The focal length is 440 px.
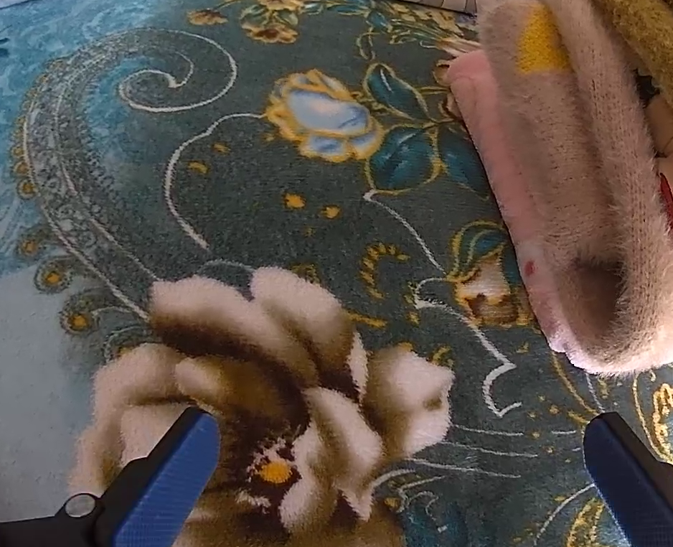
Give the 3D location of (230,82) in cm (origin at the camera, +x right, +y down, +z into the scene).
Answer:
(-7.2, -12.3, 26.4)

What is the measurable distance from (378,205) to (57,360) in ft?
0.591

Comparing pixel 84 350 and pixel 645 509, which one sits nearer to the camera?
pixel 645 509

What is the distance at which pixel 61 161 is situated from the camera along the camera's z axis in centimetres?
21.1

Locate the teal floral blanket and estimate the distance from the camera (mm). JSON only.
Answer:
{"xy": [32, 208], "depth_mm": 195}

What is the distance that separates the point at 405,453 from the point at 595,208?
0.130m

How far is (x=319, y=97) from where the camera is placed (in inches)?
10.73

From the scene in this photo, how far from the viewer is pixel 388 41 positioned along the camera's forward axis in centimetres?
32.1

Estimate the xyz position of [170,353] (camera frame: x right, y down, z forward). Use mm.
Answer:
(-72, 34, 178)

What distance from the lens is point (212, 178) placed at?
226mm

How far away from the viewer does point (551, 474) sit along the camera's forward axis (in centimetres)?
18.1

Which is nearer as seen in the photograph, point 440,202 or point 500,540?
point 500,540

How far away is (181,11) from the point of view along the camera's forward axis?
11.56 inches

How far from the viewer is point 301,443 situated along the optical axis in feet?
0.566

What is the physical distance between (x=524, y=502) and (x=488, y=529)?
23 millimetres

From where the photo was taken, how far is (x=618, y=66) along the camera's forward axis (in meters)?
0.136

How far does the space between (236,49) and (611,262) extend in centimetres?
27.3

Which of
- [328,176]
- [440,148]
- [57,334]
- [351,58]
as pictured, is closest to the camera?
[57,334]
